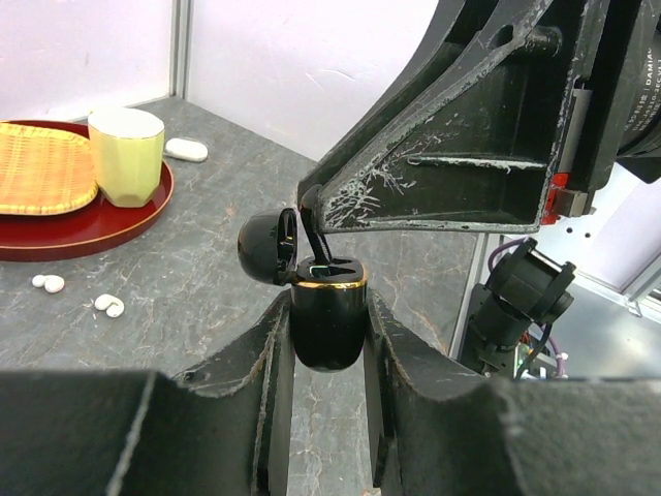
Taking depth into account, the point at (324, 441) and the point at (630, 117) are 0.34m apart.
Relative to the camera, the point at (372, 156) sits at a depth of 0.13m.
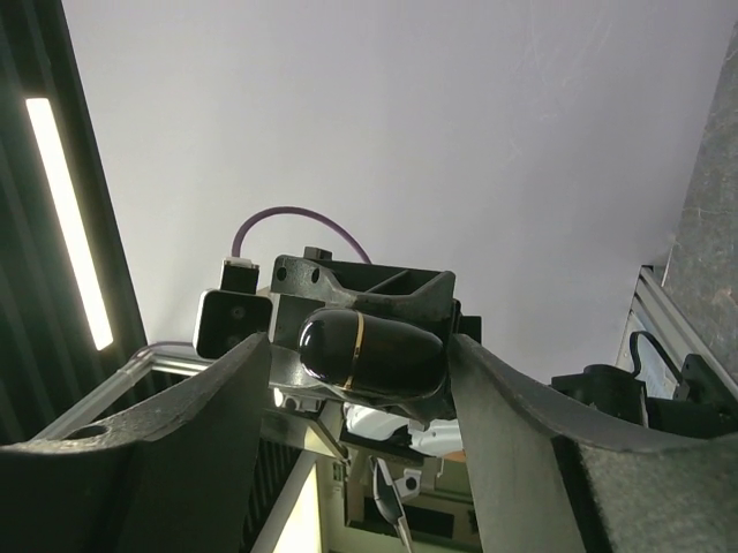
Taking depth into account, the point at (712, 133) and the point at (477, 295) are 0.38m apart.
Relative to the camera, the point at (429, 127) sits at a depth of 0.66m.
